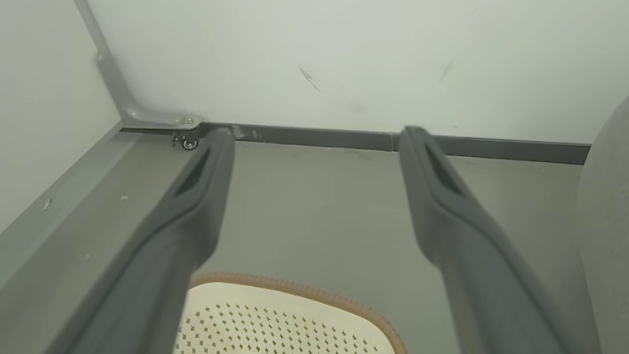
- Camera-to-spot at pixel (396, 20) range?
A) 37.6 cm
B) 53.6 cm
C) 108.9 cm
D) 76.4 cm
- D)
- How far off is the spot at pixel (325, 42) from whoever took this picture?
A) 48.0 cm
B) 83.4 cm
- B)
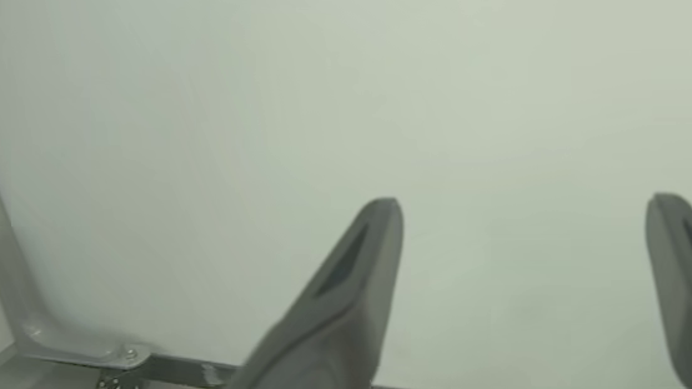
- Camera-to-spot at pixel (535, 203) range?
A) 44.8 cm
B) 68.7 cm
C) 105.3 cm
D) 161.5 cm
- B)
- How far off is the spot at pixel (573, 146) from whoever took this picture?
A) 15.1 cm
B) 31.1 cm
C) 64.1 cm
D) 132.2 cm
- C)
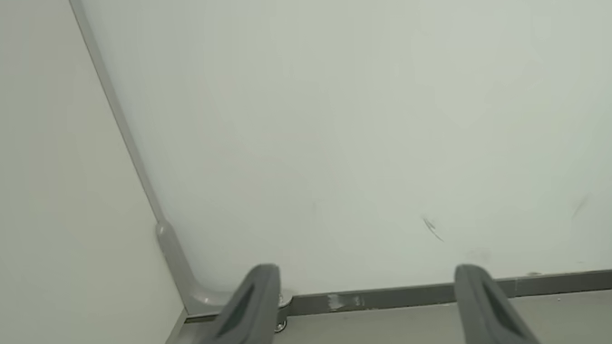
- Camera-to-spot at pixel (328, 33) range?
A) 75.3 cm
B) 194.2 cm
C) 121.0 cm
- A)
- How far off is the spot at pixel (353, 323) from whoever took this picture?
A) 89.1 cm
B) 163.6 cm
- A)
